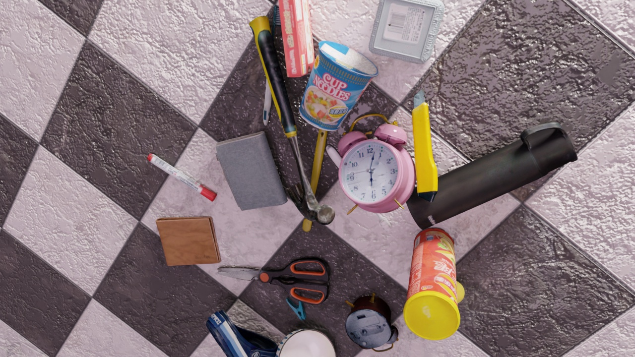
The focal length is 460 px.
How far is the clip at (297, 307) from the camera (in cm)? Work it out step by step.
Edges: (287, 297), (304, 320)
Physical size across the view: about 5.5 cm
Apparent size = sqrt((304 - 287)^2 + (320 - 297)^2) = 29 px
Depth = focal length * physical size / apparent size = 460 * 5.5 / 29 = 87.2 cm
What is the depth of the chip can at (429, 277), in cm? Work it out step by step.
Edges: (440, 228), (427, 339)
Physical size across the view: about 16.8 cm
Apparent size = sqrt((440 - 427)^2 + (339 - 228)^2) = 112 px
Depth = focal length * physical size / apparent size = 460 * 16.8 / 112 = 69.0 cm
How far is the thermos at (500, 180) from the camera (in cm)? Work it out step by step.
Edges: (411, 214), (568, 136)
Physical size across the view: about 26.4 cm
Apparent size = sqrt((568 - 411)^2 + (214 - 136)^2) = 175 px
Depth = focal length * physical size / apparent size = 460 * 26.4 / 175 = 69.4 cm
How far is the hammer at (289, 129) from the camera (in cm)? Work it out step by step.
Edges: (250, 22), (319, 224)
Physical size across the view: about 33.6 cm
Apparent size = sqrt((319 - 250)^2 + (224 - 22)^2) = 213 px
Depth = focal length * physical size / apparent size = 460 * 33.6 / 213 = 72.6 cm
